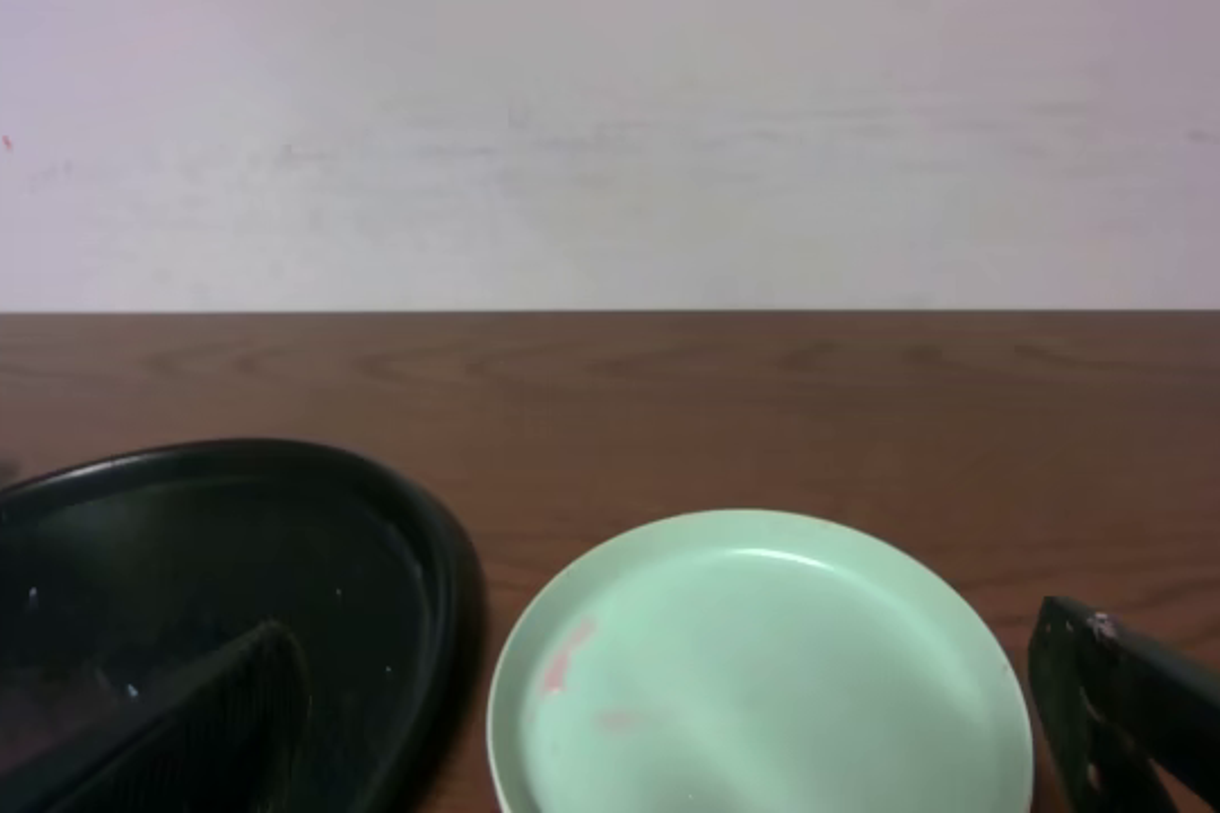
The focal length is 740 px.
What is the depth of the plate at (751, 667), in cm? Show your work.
Physical span ≈ 18.7 cm
Edges: (500, 661), (1006, 661)
Apparent span = 1006 - 500 = 506 px
Depth = focal length * physical span / apparent span = 740 * 18.7 / 506 = 27.3 cm
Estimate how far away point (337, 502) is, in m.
0.411
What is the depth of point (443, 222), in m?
0.627
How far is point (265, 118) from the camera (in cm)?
60.2
